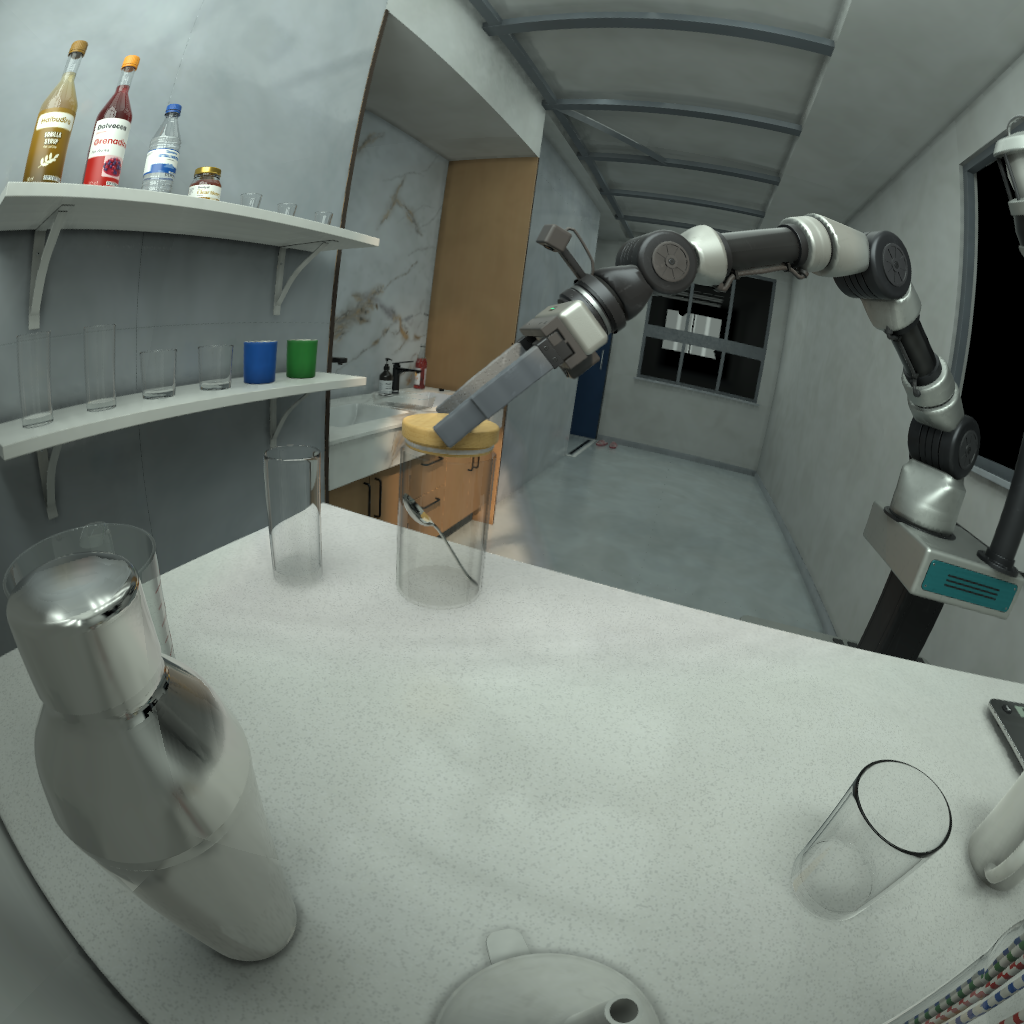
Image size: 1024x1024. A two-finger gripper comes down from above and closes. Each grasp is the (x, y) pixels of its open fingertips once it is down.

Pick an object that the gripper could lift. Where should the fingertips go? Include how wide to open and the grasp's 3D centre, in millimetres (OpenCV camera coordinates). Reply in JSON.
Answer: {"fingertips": [[836, 791], [922, 875]], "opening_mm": 90, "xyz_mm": [230, 201, 186]}

